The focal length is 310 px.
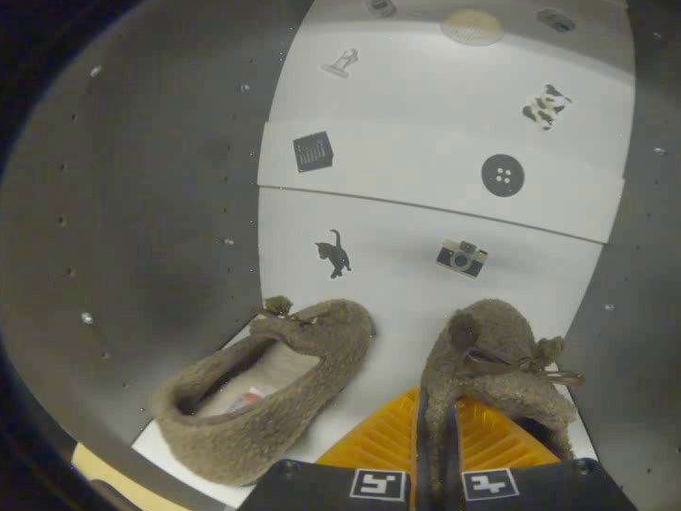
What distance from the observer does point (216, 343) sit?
27.6 cm

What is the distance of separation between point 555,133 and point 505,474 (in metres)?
0.28

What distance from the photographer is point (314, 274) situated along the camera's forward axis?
31.5cm

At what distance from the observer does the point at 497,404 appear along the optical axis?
0.344 feet

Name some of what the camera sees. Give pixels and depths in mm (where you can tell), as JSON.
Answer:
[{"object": "cat", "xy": [333, 253], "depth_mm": 300}, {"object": "fuzzy brown slipper", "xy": [501, 350]}, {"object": "shoe cabinet", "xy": [393, 238], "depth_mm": 274}]

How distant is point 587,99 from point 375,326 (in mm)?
336

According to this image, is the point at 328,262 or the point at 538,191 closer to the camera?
the point at 538,191

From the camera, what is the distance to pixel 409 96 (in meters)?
0.23

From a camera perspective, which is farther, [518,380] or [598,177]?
[598,177]

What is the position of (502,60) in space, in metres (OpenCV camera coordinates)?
(0.124, -0.210, 0.194)

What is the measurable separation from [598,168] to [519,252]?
0.395ft

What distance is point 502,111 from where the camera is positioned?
21.0cm

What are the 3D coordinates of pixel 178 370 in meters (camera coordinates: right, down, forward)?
(-0.147, 0.104, 0.220)

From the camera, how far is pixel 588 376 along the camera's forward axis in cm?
17.6

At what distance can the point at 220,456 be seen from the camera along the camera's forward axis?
11.7 cm

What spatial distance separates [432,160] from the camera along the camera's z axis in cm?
24.2

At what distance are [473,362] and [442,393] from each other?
0.87 inches
